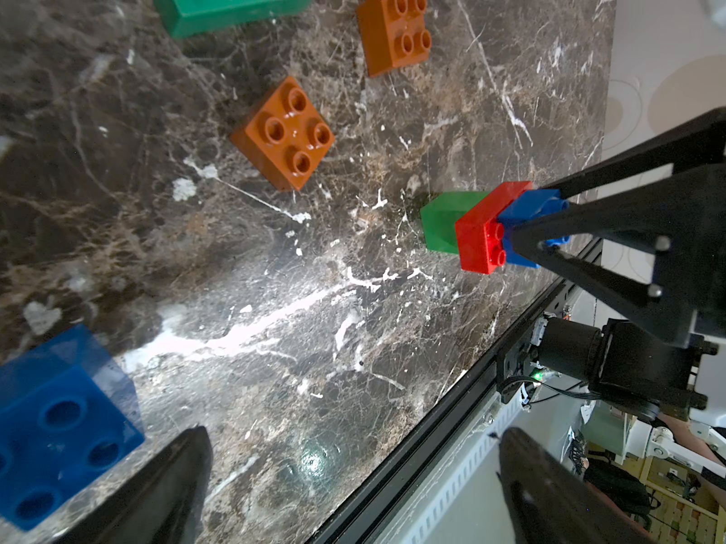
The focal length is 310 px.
### Say how far the tool tip is from the long green brick near 447,208. Use cm. Roughly is fine.
Something like 16 centimetres.

### What distance along the pointing axis separates the jaws from the lego near 284,138? Use cm. Roughly is fine.
Still 7 centimetres.

### how far do my fingers have to go to hit the small blue brick near 42,425, each way
Use cm. Roughly is fine.
8 centimetres to the left, 2 centimetres up and 1 centimetre back to reach the small blue brick near 42,425.

